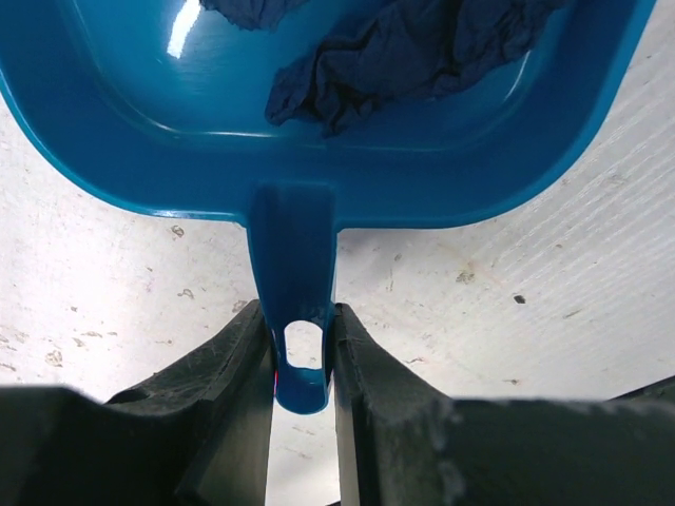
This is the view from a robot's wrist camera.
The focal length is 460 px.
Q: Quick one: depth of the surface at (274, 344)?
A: Its depth is about 12.9 centimetres.
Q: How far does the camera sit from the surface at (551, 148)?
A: 9.4 centimetres, roughly.
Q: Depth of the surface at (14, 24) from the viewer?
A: Close to 8.6 centimetres.
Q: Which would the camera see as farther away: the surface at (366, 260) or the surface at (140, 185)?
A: My answer is the surface at (366, 260).
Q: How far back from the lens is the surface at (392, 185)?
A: 10.6 centimetres.
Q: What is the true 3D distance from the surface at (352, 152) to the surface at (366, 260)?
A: About 6.0 centimetres.
